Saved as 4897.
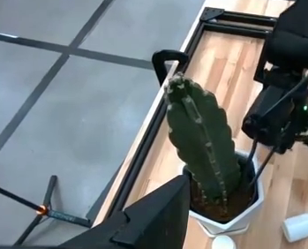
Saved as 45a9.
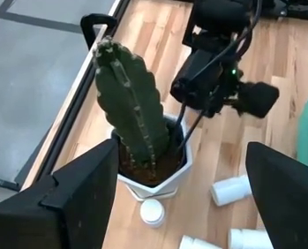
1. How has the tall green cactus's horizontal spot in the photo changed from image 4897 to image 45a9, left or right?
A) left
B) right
A
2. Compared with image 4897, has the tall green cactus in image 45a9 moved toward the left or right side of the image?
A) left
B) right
A
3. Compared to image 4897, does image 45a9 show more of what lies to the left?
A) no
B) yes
A
